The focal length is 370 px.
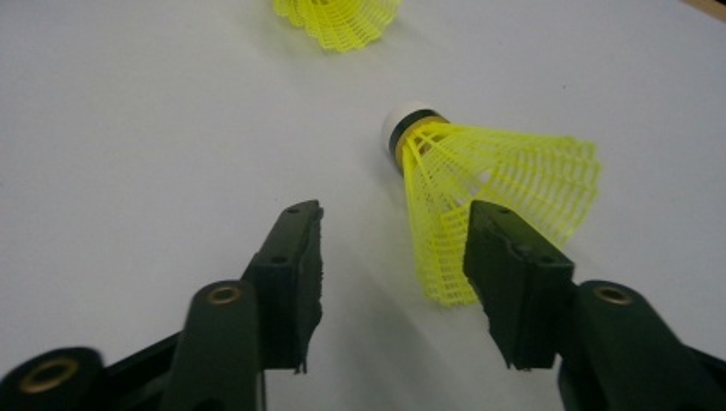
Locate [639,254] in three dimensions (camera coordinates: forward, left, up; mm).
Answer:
(153, -116, -20)

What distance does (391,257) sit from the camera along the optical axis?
0.462ft

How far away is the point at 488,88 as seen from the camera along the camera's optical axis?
0.204 m

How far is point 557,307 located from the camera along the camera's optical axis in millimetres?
70

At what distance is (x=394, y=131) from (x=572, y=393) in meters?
0.111

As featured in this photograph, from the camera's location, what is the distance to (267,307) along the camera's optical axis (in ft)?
0.235

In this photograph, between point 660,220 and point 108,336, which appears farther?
point 660,220

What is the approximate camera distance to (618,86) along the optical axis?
218 mm

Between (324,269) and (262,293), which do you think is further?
(324,269)

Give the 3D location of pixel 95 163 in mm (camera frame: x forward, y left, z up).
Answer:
(150, 109, 18)

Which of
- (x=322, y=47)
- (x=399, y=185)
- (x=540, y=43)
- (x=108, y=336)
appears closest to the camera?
(x=108, y=336)

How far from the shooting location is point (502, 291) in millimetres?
78

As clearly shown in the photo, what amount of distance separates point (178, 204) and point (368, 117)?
0.094 metres

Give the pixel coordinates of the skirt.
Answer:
(499, 201)

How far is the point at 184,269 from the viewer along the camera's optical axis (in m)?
0.130

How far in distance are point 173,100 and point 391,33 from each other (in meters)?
0.130

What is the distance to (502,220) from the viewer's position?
0.086m

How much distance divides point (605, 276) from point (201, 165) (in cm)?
17.0
